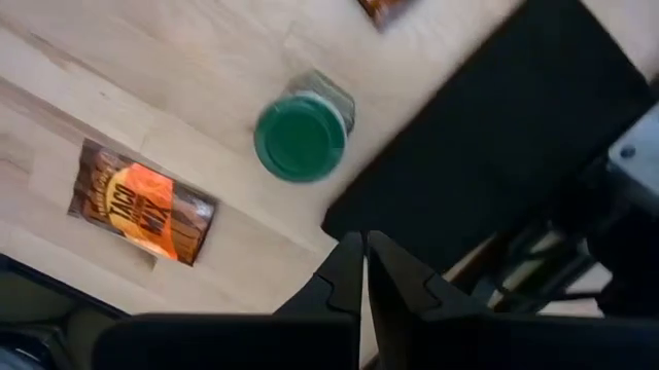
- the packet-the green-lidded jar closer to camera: the green-lidded jar
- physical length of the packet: 12.6 centimeters
